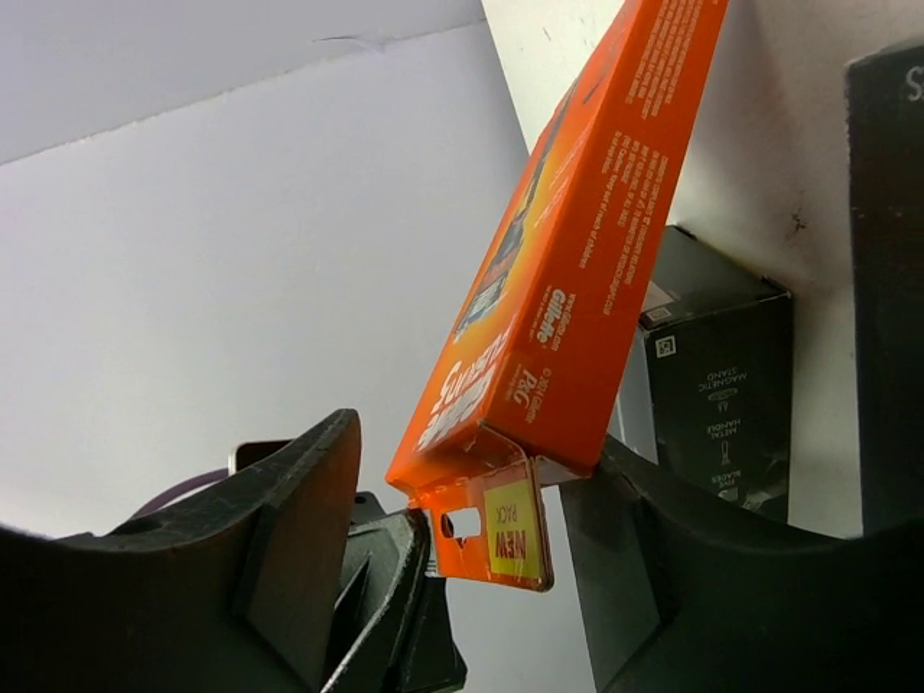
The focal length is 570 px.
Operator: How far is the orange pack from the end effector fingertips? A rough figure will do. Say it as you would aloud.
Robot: forty-five millimetres
